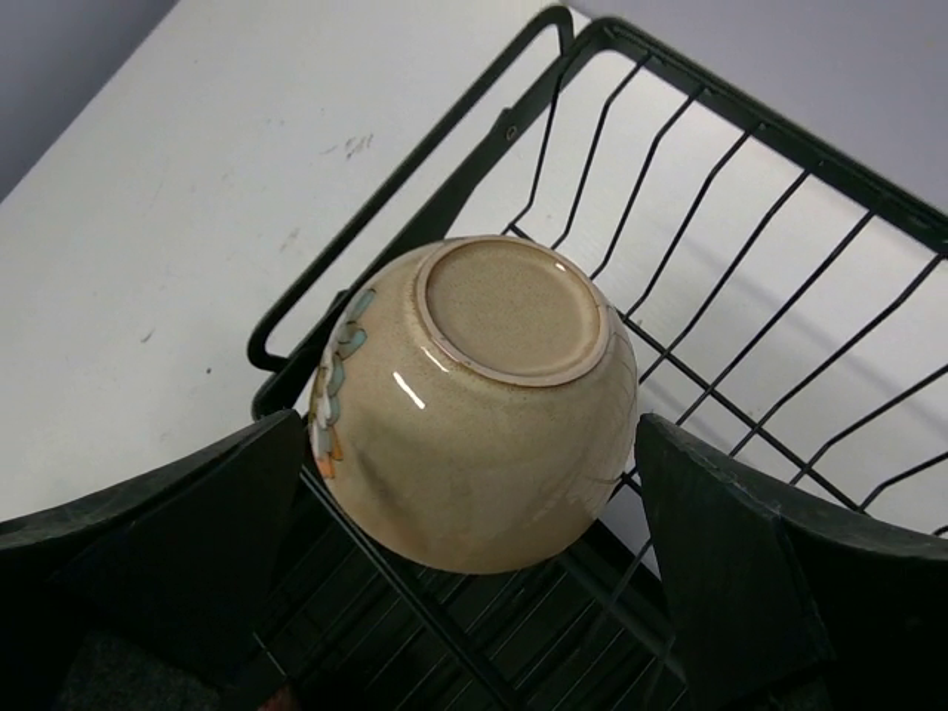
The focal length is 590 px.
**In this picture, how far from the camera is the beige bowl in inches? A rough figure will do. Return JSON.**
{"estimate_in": 6}

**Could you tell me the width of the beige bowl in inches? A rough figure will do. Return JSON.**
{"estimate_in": 4}

